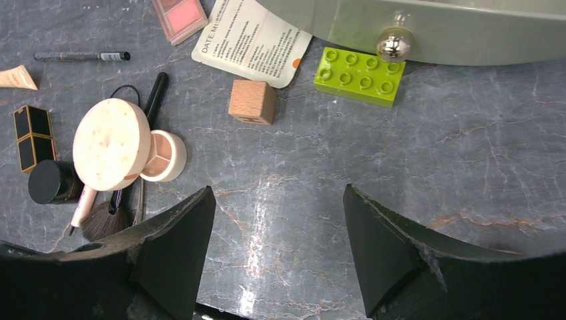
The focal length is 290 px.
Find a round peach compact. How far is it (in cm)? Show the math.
Location: (163, 168)
Edges: (160, 181), (171, 134)
Span in pixels = sqrt((171 - 160)**2 + (181 - 134)**2) = 48 px
True span ~ 4.5 cm
Distance from the camera = focal length * true span / span in pixels = 290 * 4.5 / 48 = 27.2 cm
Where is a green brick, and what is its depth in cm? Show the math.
Location: (356, 77)
Edges: (318, 67), (398, 85)
Span in pixels = sqrt((398 - 318)**2 + (85 - 67)**2) = 82 px
True span ~ 6.3 cm
Distance from the camera = focal length * true span / span in pixels = 290 * 6.3 / 82 = 22.3 cm
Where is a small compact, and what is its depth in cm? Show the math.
Location: (55, 185)
Edges: (56, 161), (56, 203)
Span in pixels = 203 - 161 = 42 px
True span ~ 4.3 cm
Distance from the camera = focal length * true span / span in pixels = 290 * 4.3 / 42 = 29.7 cm
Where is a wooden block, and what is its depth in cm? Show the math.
Location: (254, 96)
Edges: (230, 99), (275, 104)
Span in pixels = sqrt((275 - 230)**2 + (104 - 99)**2) = 45 px
True span ~ 3.8 cm
Distance from the camera = focal length * true span / span in pixels = 290 * 3.8 / 45 = 24.5 cm
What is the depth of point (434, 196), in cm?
21.4
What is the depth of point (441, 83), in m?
0.222
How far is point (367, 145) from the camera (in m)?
0.232
